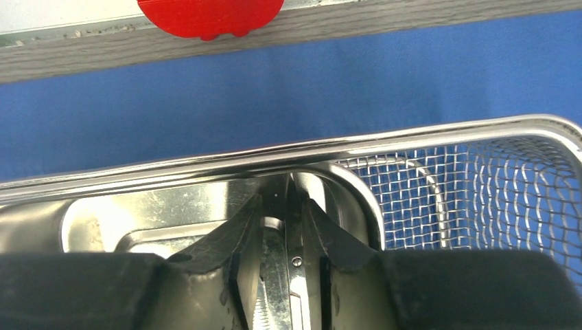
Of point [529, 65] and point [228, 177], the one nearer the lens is point [228, 177].
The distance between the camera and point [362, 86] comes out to 0.15 meters.
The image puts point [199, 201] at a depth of 0.15 meters.
